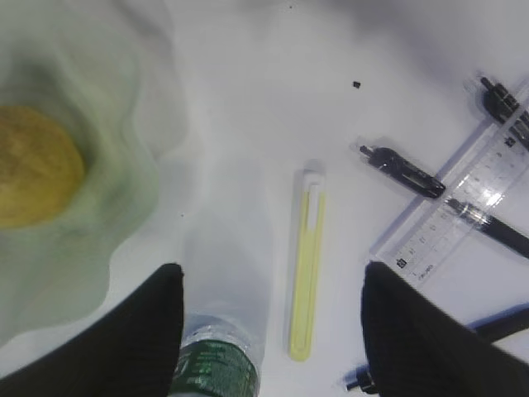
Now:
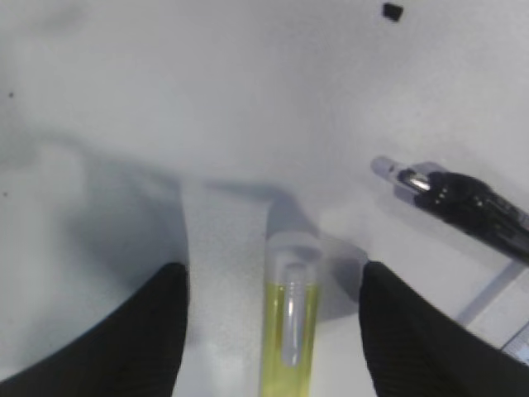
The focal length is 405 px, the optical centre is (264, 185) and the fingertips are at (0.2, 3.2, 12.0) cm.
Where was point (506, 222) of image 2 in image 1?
[404, 168]
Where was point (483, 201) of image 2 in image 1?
[394, 158]
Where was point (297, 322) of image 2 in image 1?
[315, 208]
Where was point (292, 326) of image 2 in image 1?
[312, 210]
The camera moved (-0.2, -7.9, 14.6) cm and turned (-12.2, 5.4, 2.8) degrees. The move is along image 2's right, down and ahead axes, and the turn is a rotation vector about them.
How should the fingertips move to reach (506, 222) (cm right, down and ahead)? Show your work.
In image 1: (404, 168)
Lens distortion: small
Corrected for the turn = (404, 168) rotated by (12.2, -5.4, -2.8) degrees = (363, 75)
Disparity in y = 75 - 222 = -147 px
Pixels from centre = 75 - 185 = -110 px
Depth = (focal length * move down - pixels from centre * move ahead) / disparity = (405 * (-7.9) - (-110) * 14.6) / (-147) = (-3199.5 - (-1606)) / (-147) = -1593.5 / (-147) = 10.8 cm
Right of the camera = (x - centre x) * depth / focal length = (506 - 264) * 10.8 / 405 = 6.5 cm
Down from the camera = (y - centre y) * depth / focal length = (222 - 185) * 10.8 / 405 = 1.0 cm
From the fingertips = (right, down, depth) - fingertips = (6.5, 1.0, 10.8) - (0.2, 3.2, 12.0) = (6.3, -2.2, -1.2) cm
Between the fingers? no
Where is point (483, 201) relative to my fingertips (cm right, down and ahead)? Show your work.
In image 1: (394, 158)
Lens distortion: small
Corrected for the turn = (394, 158) rotated by (12.2, -5.4, -2.8) degrees = (353, 65)
Disparity in y = 65 - 201 = -136 px
Pixels from centre = 65 - 185 = -120 px
Depth = (focal length * move down - pixels from centre * move ahead) / disparity = (405 * (-7.9) - (-120) * 14.6) / (-136) = (-3199.5 - (-1752)) / (-136) = -1447.5 / (-136) = 10.6 cm
Right of the camera = (x - centre x) * depth / focal length = (483 - 264) * 10.6 / 405 = 5.7 cm
Down from the camera = (y - centre y) * depth / focal length = (201 - 185) * 10.6 / 405 = 0.4 cm
From the fingertips = (right, down, depth) - fingertips = (5.7, 0.4, 10.6) - (0.2, 3.2, 12.0) = (5.5, -2.8, -1.4) cm
Between the fingers? no
